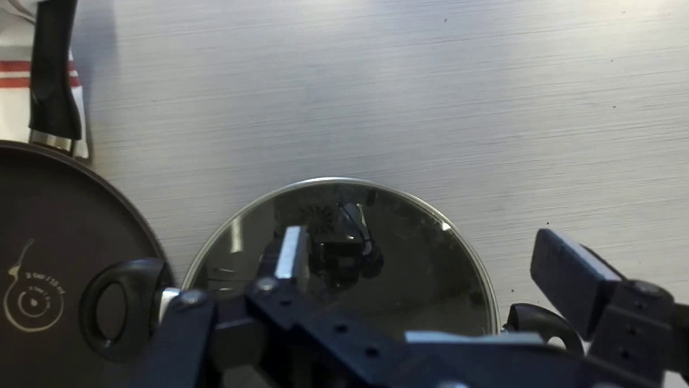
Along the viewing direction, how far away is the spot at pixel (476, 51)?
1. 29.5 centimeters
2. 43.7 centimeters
2.
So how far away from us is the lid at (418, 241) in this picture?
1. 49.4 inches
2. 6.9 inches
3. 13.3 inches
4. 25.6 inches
3.
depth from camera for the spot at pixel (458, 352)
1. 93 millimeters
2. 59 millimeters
1.
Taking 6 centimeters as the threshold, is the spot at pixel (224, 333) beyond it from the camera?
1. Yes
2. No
1.
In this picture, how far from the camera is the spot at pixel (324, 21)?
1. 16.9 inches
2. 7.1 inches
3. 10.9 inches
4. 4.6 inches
1.
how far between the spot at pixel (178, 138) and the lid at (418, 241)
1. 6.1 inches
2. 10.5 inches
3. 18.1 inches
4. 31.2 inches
2.
